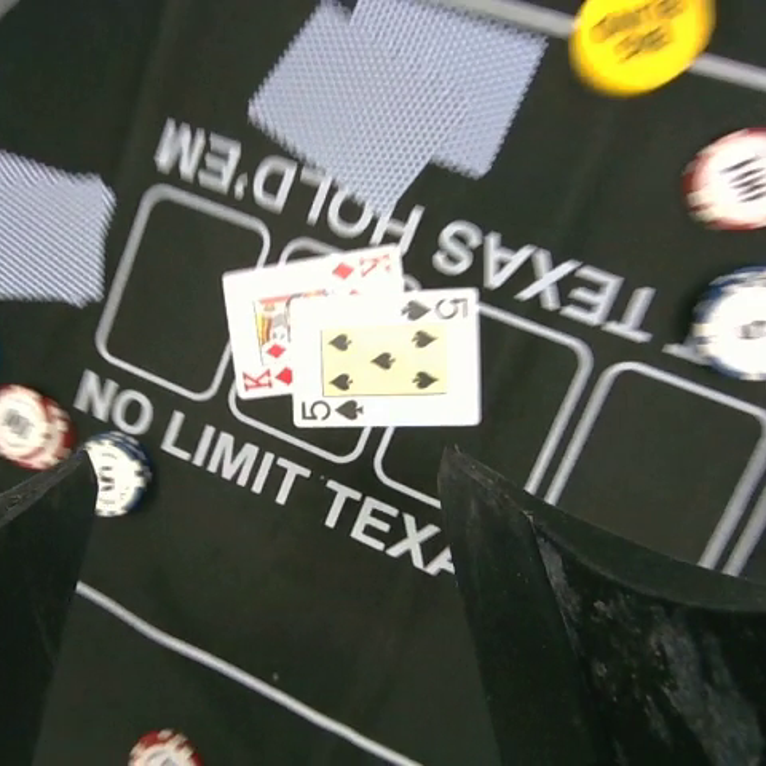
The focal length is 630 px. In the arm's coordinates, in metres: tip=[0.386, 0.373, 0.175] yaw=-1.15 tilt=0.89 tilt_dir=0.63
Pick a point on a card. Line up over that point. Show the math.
Card: pixel (380, 359)
Spot straight below the gripper: (357, 423)
Offset right in the picture ≈ 0.012 m
Offset up in the picture ≈ 0.031 m
Picture right, in the arm's axes = (cos(yaw), sin(yaw)) = (cos(-1.15), sin(-1.15)) = (0.408, -0.913)
Picture up, in the arm's axes = (-sin(yaw), cos(yaw)) = (0.913, 0.408)
Move = offset right · picture right + offset up · picture up = 0.012 · (0.408, -0.913) + 0.031 · (0.913, 0.408) = (0.033, 0.002) m
Target = tip + move = (0.386, 0.373) + (0.033, 0.002) = (0.419, 0.375) m
Distance to move = √(0.033² + 0.002²) = 0.033 m
Lined up to begin with (within 0.02 m)? 0.033 ≥ 0.02, so no
